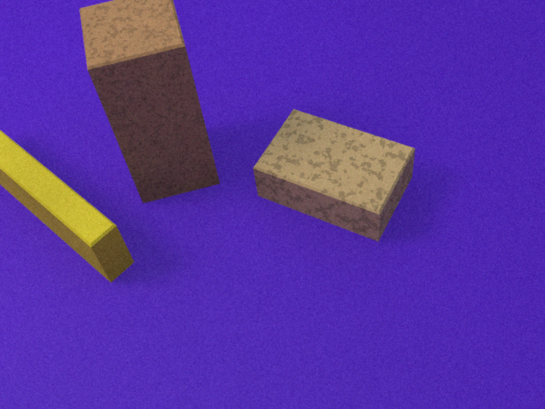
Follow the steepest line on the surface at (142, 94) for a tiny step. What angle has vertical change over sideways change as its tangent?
90 degrees

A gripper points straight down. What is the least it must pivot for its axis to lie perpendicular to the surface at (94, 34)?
0 degrees

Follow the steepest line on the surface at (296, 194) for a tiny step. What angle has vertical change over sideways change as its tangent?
90 degrees

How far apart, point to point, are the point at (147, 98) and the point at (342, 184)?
8cm

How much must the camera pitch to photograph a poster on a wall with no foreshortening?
53 degrees

